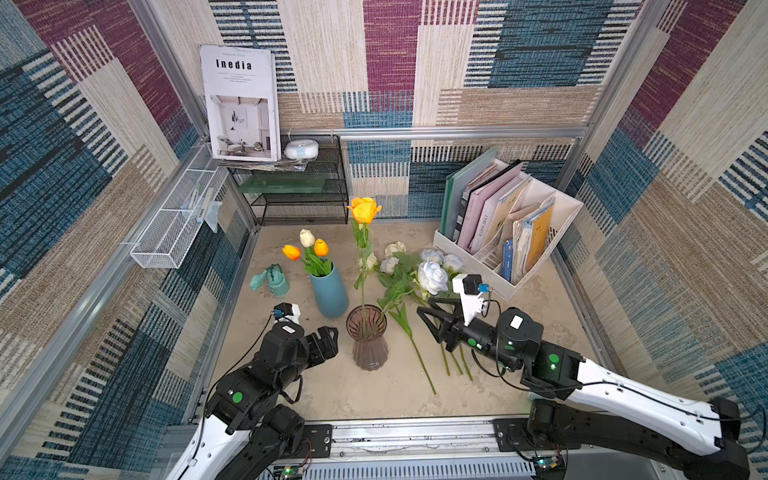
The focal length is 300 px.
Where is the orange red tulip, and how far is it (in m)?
(293, 253), 0.743 m
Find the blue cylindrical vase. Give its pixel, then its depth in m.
(328, 288), 0.813 m
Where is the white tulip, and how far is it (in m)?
(307, 239), 0.746 m
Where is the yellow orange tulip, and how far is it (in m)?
(321, 248), 0.722 m
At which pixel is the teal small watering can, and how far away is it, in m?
(278, 283), 0.977 m
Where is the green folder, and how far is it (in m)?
(450, 215), 1.001 m
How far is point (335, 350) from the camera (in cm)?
64.4
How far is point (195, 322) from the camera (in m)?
0.889
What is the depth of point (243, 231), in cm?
120.7
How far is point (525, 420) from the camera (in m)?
0.761
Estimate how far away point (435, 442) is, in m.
0.755
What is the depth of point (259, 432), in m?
0.628
